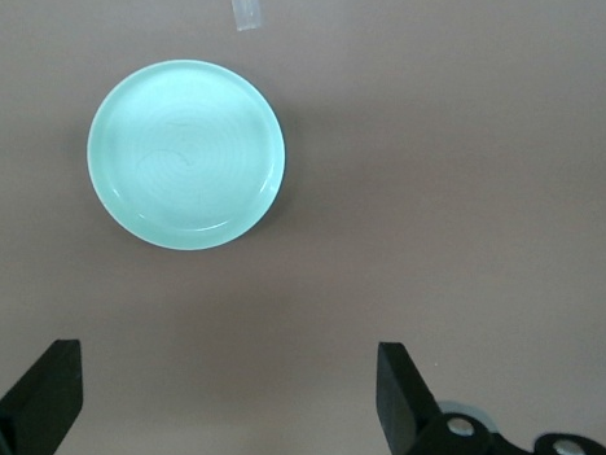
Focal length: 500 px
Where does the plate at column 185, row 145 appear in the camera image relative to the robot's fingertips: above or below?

above

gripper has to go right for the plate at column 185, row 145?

no

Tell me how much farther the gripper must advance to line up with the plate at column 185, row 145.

330 millimeters

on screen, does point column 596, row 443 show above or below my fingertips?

below

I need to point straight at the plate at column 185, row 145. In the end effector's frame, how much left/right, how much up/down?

65 millimeters left; 51 millimeters up

